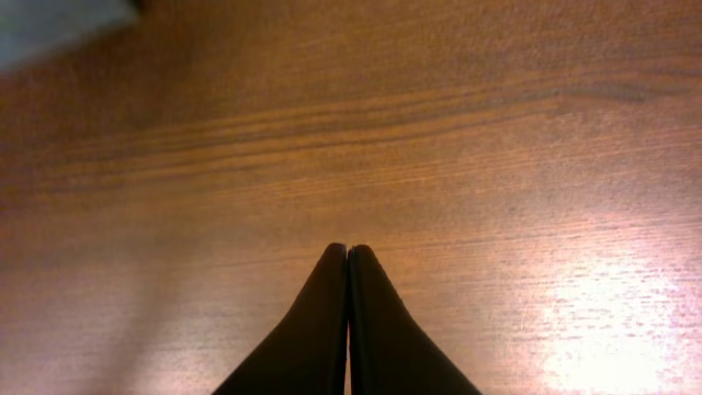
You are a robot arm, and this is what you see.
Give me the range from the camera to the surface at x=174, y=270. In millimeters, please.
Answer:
271 mm.
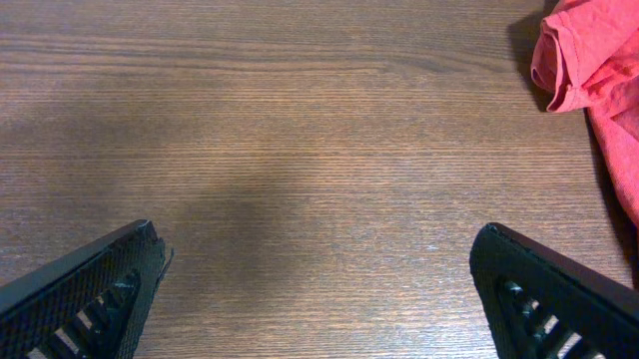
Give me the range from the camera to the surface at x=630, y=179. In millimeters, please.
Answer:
219 mm.
